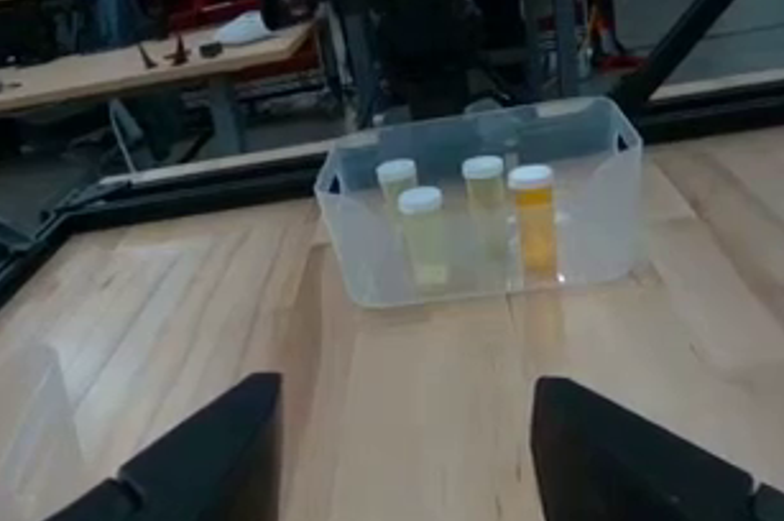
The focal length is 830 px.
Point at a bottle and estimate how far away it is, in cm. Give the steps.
Position in the image: (420, 203)
Endpoints: (418, 187), (429, 286)
Apparent size = √((429 − 418)² + (286 − 187)²) = 100 px
Physical size ≈ 6.3 cm
Depth = focal length × physical size ÷ apparent size = 830 × 6.3 ÷ 100 = 52.3 cm
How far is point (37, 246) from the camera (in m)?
0.736
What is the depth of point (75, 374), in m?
0.525
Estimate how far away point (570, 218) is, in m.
0.492
